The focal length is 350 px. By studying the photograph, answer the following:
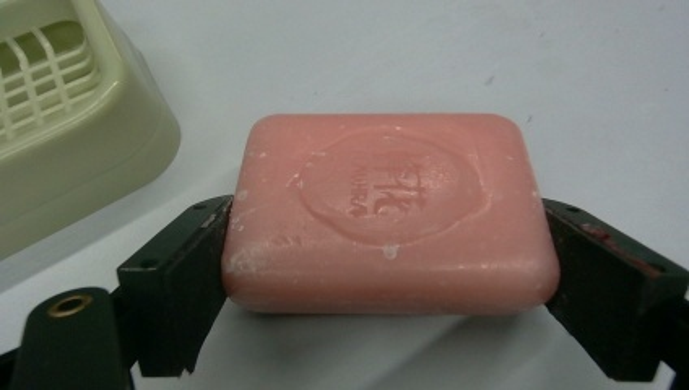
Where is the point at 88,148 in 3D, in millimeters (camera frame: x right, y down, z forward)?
(-77, -14, 105)

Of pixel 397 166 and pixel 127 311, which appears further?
pixel 397 166

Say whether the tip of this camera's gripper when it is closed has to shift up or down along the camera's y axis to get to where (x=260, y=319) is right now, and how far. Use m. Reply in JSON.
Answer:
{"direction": "down", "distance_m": 0.028}

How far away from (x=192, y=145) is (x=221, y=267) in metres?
0.072

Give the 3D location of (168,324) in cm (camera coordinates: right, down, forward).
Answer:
(-3.2, 2.3, 6.3)

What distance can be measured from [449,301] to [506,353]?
3.7 centimetres

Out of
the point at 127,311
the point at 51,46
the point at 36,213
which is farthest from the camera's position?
the point at 51,46

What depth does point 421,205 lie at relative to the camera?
0.078 metres

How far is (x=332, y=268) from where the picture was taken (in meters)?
0.072

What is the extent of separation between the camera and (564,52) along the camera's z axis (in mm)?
143

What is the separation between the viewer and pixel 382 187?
0.081 m

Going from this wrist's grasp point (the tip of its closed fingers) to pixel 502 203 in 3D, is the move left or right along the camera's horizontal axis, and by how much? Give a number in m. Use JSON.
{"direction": "right", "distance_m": 0.026}

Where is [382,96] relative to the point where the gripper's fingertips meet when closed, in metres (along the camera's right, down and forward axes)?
(0.005, -0.046, 0.024)

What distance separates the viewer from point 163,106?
0.425 ft

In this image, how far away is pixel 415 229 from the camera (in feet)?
0.247

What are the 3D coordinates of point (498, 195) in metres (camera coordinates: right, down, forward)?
(0.035, 0.000, 0.080)

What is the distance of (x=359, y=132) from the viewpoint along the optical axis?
90mm

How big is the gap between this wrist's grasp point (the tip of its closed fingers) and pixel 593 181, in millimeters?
74

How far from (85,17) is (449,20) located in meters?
0.142

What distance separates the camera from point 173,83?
14.8 centimetres

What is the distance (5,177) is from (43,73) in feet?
0.196

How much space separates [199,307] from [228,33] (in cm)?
13.4

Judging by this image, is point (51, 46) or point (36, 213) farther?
point (51, 46)

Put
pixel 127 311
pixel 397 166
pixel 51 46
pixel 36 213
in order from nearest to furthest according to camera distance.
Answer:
1. pixel 127 311
2. pixel 397 166
3. pixel 36 213
4. pixel 51 46

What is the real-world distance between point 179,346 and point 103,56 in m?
0.098

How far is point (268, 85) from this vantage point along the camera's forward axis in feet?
0.473

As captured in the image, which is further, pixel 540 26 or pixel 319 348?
pixel 540 26
